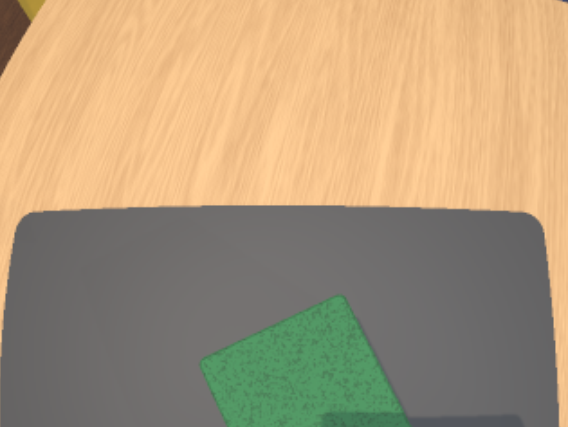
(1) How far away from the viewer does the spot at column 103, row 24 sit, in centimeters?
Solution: Depth: 28.2cm.
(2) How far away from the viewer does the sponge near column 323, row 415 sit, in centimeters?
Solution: Depth: 15.4cm.
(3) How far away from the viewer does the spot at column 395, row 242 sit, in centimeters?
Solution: Depth: 21.5cm.
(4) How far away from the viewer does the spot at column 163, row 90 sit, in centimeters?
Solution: Depth: 25.7cm.
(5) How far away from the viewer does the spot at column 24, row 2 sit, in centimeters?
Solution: Depth: 166.8cm.
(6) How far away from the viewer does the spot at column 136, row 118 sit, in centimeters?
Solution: Depth: 25.2cm.
